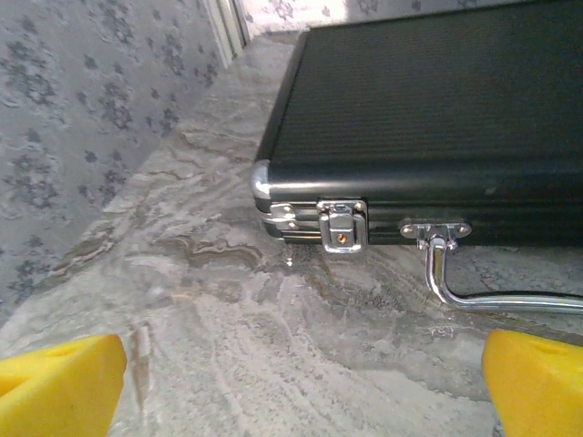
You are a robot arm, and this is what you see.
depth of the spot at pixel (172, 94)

Depth: 44 centimeters.

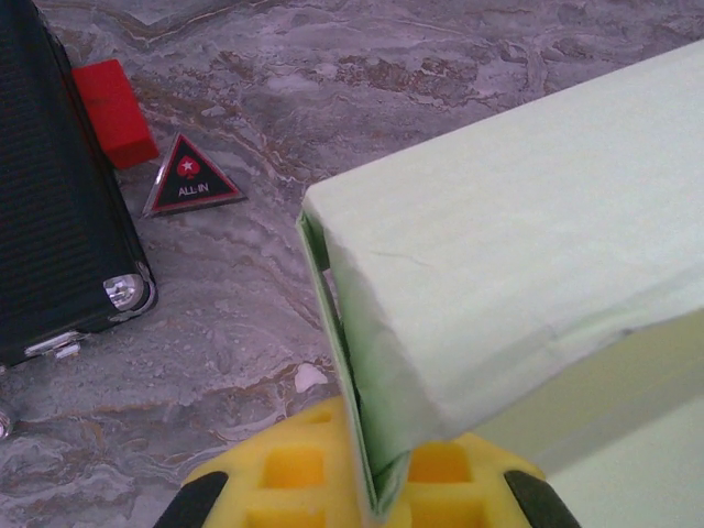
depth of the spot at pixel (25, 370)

Depth: 26 centimeters.

